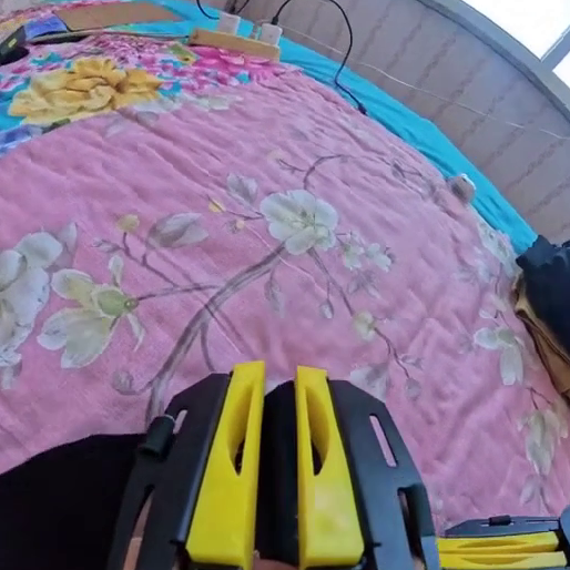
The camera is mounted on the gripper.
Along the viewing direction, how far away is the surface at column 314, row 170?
398 mm.

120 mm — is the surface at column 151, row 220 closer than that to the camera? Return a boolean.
False

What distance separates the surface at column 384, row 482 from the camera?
65 mm.

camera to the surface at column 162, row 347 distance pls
206 mm.

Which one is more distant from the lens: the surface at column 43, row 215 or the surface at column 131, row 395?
The surface at column 43, row 215.

